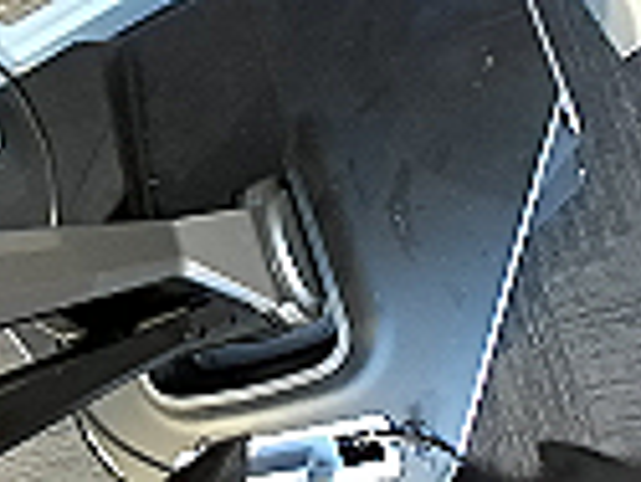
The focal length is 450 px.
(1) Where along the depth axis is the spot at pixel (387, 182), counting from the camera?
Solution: About 40.8 centimetres
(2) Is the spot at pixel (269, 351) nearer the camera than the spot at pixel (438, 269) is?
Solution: No
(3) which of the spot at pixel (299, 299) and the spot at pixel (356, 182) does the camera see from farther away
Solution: The spot at pixel (356, 182)
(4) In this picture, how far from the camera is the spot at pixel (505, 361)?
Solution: About 67.9 centimetres
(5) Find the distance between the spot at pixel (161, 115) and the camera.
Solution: About 52.4 centimetres
